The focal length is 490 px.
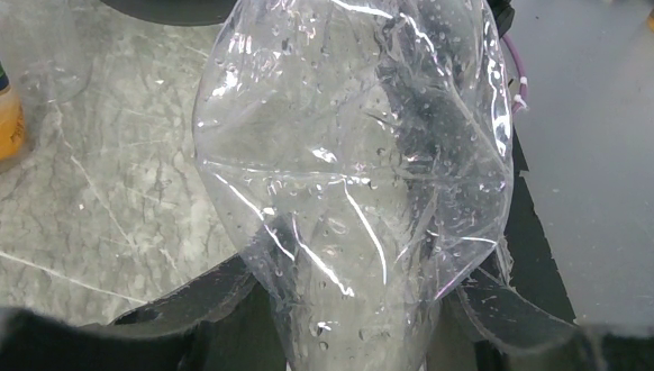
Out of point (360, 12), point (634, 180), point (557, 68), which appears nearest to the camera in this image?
point (360, 12)

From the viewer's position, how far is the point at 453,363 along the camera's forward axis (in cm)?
8.0

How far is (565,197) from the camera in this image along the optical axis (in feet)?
1.449

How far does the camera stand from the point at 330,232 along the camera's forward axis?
0.279 ft

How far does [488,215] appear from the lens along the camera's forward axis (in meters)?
0.088

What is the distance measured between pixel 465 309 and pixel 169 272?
0.991 feet

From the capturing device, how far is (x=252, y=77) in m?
0.087

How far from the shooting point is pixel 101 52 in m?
0.455

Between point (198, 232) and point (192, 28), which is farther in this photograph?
point (192, 28)

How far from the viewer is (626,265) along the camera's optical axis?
0.408 m

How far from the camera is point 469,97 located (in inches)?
3.36

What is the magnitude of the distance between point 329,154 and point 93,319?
0.297 metres

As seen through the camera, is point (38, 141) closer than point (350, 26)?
No

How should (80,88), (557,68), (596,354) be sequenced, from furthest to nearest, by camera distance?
1. (557,68)
2. (80,88)
3. (596,354)

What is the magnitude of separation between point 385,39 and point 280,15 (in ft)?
0.062

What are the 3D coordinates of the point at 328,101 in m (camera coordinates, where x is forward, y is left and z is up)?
(0.084, -0.001, 0.014)

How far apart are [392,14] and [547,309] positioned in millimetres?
359

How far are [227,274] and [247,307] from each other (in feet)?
0.048

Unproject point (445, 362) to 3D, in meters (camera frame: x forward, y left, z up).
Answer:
(0.088, -0.022, -0.033)

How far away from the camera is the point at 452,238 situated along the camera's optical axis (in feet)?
0.285

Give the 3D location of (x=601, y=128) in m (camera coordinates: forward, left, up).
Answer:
(0.508, -0.307, 0.063)

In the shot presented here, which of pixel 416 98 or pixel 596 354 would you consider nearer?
pixel 596 354

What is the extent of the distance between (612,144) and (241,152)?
52.4cm
